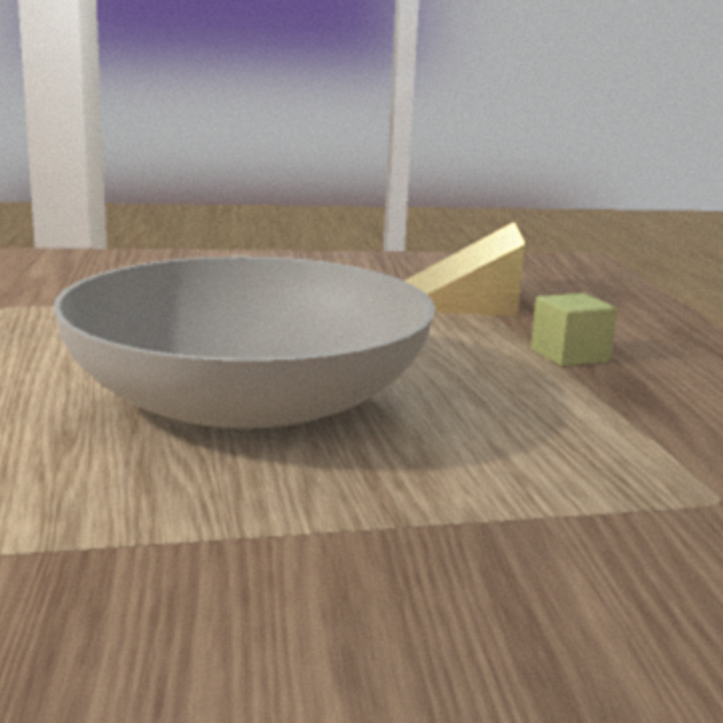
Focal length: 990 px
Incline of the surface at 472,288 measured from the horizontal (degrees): 90 degrees
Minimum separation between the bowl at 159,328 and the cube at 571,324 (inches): 4.0 inches
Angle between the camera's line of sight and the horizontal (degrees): 19 degrees
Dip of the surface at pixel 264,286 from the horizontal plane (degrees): 65 degrees
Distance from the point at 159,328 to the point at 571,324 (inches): 9.7 inches
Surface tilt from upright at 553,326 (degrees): 0 degrees
